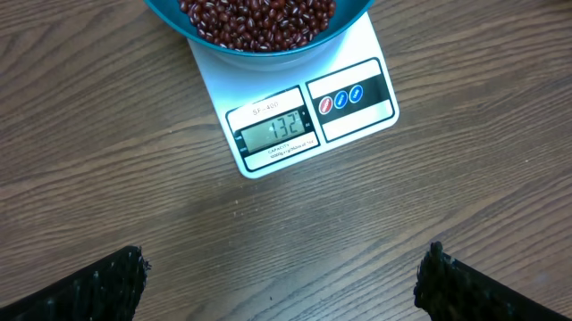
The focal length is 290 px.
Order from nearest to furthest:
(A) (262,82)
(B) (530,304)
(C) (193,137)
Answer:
(B) (530,304)
(A) (262,82)
(C) (193,137)

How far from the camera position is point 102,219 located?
26.1cm

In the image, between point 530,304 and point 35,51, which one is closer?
point 530,304

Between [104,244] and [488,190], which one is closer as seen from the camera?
[104,244]

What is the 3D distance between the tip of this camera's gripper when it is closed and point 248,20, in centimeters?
17.3

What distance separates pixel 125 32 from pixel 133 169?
124mm

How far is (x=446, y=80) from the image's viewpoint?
0.278 m

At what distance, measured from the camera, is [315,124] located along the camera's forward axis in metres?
0.254

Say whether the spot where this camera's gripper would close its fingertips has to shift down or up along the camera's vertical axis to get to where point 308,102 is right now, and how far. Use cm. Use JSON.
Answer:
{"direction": "up", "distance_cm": 8.4}

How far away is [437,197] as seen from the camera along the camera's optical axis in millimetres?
280

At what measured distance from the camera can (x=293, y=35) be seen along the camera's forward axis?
213 mm

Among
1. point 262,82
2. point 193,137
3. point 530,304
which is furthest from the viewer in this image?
point 193,137

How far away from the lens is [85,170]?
0.849ft

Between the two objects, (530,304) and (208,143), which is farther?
(208,143)

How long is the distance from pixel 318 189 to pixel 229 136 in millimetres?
95

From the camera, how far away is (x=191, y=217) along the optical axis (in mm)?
266

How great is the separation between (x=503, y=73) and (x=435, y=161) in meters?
0.111

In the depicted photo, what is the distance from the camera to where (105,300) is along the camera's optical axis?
0.251 ft

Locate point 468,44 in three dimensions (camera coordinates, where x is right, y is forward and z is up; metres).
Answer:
(0.176, 0.279, 0.114)

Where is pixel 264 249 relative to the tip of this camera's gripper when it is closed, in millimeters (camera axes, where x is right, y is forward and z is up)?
(-20, 175, -48)

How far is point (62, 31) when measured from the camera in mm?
255

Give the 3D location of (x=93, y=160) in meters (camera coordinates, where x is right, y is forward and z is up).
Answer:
(-0.174, 0.259, 0.001)

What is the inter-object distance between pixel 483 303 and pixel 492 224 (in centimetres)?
27.0

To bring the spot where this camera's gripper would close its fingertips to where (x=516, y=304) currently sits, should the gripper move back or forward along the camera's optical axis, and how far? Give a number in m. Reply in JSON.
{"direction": "back", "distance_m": 0.035}

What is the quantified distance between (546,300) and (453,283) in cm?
32.1

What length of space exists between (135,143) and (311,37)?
7.03 inches

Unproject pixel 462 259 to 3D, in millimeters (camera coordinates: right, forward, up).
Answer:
(173, 283, -96)
